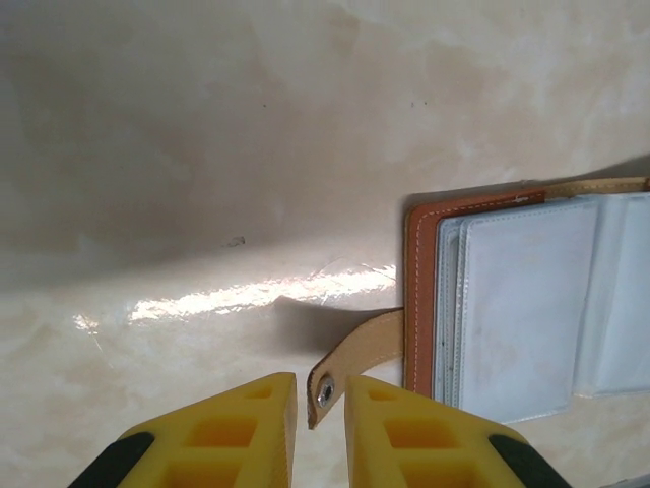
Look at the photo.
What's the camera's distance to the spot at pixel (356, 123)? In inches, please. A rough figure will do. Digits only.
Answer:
5
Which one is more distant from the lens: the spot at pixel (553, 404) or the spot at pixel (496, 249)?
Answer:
spot at pixel (553, 404)
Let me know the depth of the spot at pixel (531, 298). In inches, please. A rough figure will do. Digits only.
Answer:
6
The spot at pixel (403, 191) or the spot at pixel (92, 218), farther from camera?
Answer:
spot at pixel (403, 191)
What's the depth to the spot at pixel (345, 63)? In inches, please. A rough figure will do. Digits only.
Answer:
5
